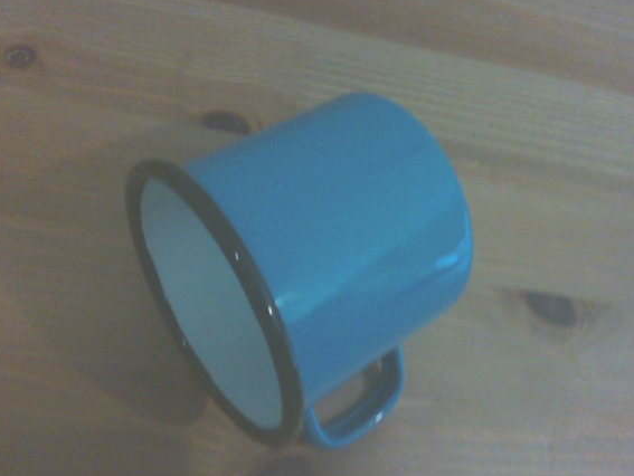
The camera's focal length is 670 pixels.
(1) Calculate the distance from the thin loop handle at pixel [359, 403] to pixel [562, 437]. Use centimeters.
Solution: about 9.0 cm
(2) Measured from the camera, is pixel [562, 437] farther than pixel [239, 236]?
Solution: yes
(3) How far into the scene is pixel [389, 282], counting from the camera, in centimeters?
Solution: about 18.7 cm
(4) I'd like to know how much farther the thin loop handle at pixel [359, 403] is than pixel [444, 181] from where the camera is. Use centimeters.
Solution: about 6.0 cm
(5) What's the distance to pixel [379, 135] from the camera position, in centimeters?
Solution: about 19.8 cm
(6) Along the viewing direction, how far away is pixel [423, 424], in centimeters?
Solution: about 26.2 cm
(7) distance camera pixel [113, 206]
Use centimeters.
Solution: about 25.4 cm
